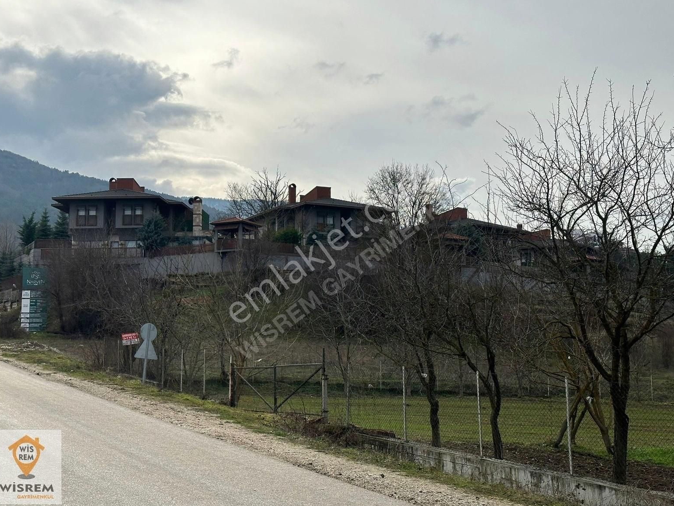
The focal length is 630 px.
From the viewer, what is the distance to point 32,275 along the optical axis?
42877 mm

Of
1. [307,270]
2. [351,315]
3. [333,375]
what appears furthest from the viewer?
[307,270]

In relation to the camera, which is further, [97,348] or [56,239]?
[56,239]

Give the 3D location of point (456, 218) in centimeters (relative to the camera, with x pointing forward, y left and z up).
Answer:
(1955, -372, 107)

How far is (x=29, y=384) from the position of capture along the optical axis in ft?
64.0

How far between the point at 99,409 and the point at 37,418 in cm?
232

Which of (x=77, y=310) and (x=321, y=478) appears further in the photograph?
(x=77, y=310)

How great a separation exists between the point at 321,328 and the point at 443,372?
9.39 m

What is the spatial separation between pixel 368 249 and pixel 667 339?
783 inches

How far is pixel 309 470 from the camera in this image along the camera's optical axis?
382 inches

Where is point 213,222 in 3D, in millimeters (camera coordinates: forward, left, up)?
(55020, 10764, 2667)

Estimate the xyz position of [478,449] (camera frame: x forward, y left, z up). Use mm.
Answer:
(14312, -3216, -4470)

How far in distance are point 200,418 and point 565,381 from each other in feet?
28.6

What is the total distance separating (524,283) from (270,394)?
19.6m

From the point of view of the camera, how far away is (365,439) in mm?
13372

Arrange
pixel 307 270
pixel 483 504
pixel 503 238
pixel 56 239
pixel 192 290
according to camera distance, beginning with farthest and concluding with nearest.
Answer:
pixel 56 239 → pixel 307 270 → pixel 192 290 → pixel 503 238 → pixel 483 504

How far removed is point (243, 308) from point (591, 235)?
1848 centimetres

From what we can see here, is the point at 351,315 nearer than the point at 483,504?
No

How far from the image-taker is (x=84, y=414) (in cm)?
1403

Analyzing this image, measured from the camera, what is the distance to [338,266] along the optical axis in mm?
34218

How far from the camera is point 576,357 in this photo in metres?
11.4

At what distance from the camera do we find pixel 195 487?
8088 millimetres

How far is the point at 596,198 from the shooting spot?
8.39 metres
